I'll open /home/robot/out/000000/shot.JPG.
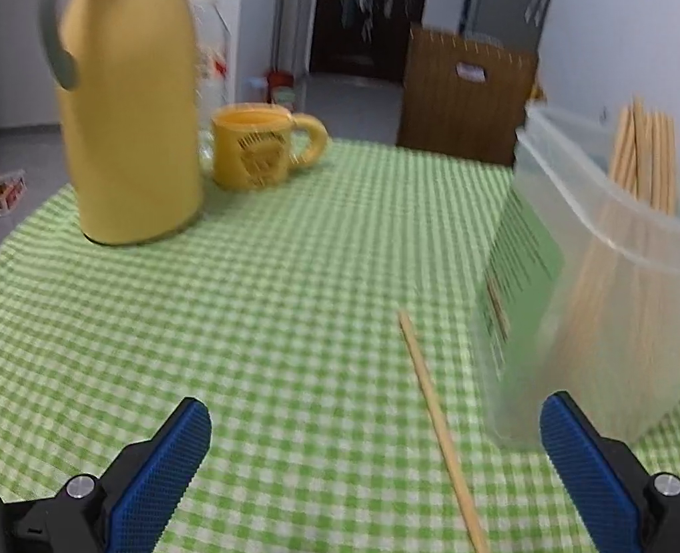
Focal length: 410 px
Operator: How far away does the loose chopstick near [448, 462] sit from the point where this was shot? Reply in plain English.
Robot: That's 22 cm.
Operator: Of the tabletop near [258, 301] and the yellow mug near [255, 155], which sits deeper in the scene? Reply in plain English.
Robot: It would be the yellow mug.
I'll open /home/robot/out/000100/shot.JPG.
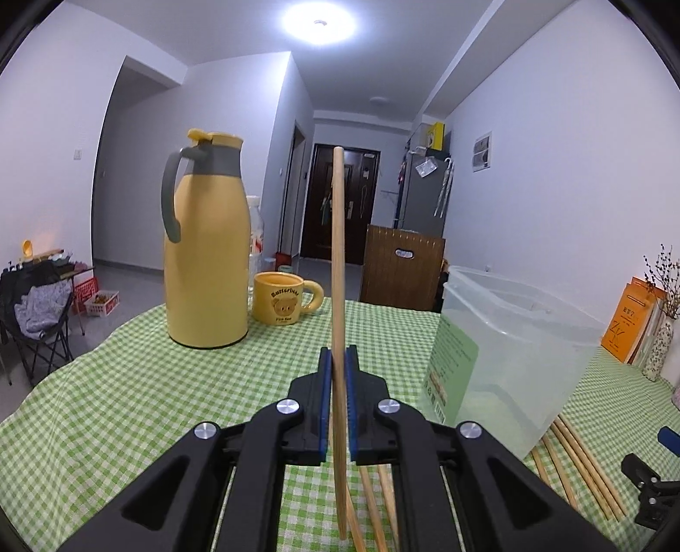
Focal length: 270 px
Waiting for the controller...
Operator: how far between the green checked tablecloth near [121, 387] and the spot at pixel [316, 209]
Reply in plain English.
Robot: Just about 471 cm.
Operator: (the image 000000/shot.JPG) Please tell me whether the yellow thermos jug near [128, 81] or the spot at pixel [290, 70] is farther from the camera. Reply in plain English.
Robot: The spot at pixel [290, 70] is the farther one.
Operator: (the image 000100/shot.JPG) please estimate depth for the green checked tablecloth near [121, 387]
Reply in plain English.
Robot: It's about 22 cm away.
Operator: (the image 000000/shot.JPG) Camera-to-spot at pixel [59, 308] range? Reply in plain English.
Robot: Somewhere near 28 cm.
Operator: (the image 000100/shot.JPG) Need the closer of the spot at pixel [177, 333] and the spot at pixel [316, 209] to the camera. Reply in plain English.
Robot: The spot at pixel [177, 333] is closer to the camera.
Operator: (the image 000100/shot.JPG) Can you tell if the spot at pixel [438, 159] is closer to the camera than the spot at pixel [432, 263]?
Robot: No.
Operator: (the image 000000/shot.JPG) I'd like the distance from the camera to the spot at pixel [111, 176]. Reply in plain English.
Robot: Roughly 31 cm from the viewpoint.
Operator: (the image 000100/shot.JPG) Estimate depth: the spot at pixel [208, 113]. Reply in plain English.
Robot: Somewhere near 231 cm.
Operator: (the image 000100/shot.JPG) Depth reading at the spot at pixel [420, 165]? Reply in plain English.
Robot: The camera is 284 cm from the spot at pixel [420, 165].
